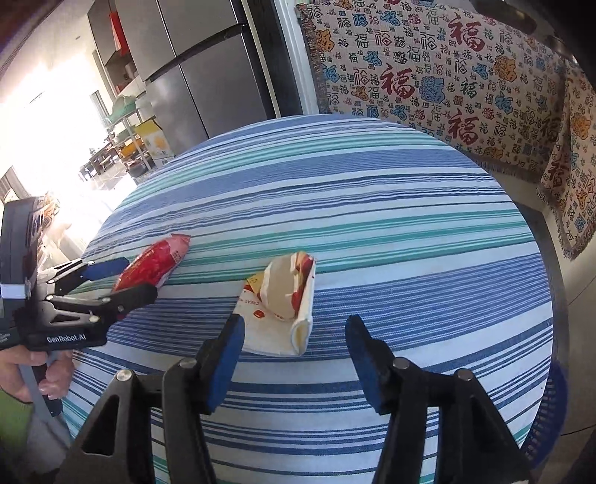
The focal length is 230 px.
Any idea how far the red wrapper at (152,266) is from the spot at pixel (318,217) in centimetres? Answer in a sentence.
They're about 15.7 centimeters apart.
Compute the depth of the red wrapper at (152,266) in camera coordinates. Report lengths in centimetres. Tell me briefly.
Roughly 17.0 centimeters from the viewpoint.
The spot at pixel (174,201) and the spot at pixel (414,104): which is further from the camera? Answer in a sentence.
The spot at pixel (414,104) lies farther out.
